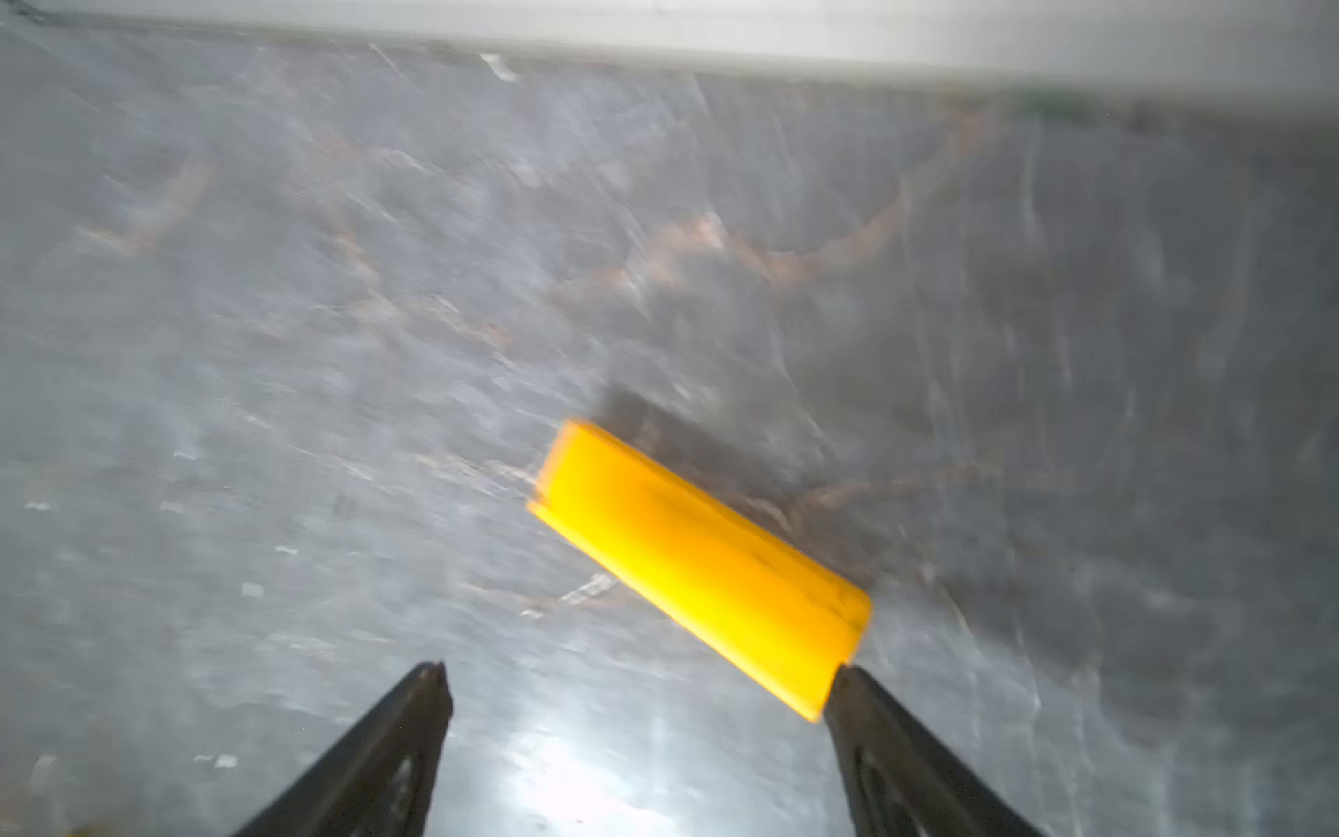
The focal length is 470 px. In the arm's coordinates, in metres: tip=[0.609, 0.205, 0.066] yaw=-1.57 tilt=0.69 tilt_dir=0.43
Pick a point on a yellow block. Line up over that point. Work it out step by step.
Yellow block: pixel (741, 588)
Where the gripper would land: (698, 628)
Gap right in the picture ~ 0.015 m
Gap up in the picture ~ 0.014 m
Picture right, in the arm's axes = (cos(yaw), sin(yaw)) = (cos(-1.57), sin(-1.57)) = (0.001, -1.000)
Picture up, in the arm's axes = (-sin(yaw), cos(yaw)) = (1.000, 0.001)
Move = gap right * picture right + gap up * picture up = 0.015 * (0.001, -1.000) + 0.014 * (1.000, 0.001) = (0.014, -0.015) m
Goal = tip + move = (0.609, 0.205) + (0.014, -0.015) = (0.623, 0.190) m
Distance to move = sqrt(0.014**2 + (-0.015)**2) = 0.021 m
Lined up before the move (within 0.02 m)? 0.021 >= 0.02, so no
